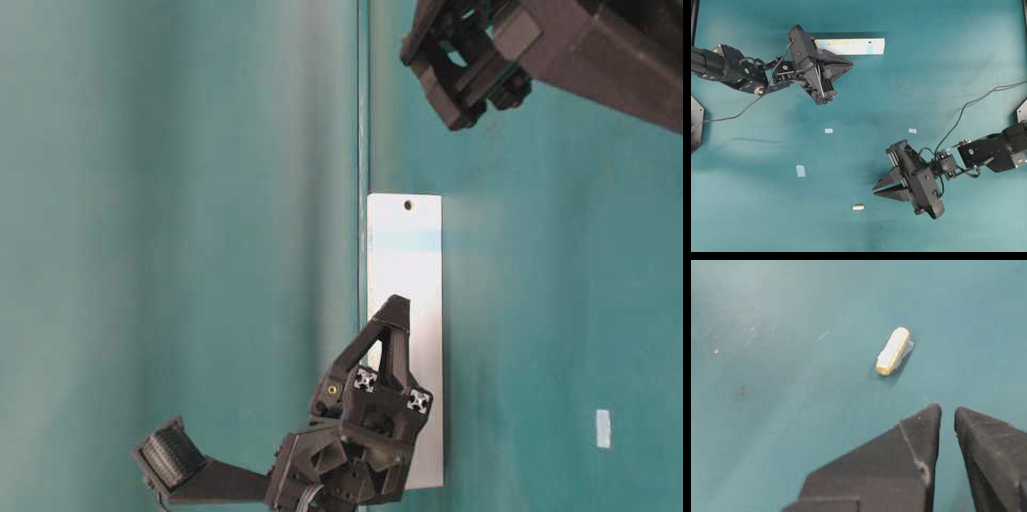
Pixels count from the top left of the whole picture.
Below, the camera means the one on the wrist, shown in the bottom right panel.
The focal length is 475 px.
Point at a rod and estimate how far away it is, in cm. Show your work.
Position in the image: (893, 349)
Endpoints: (885, 346), (903, 359)
Span in the image = √((903 - 885)² + (359 - 346)²) = 22 px
Actual span ≈ 1.2 cm
Depth = focal length × actual span / span in the image = 475 × 1.2 / 22 = 25.9 cm
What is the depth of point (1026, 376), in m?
0.261
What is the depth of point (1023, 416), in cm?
24.5
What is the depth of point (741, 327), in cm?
24.4
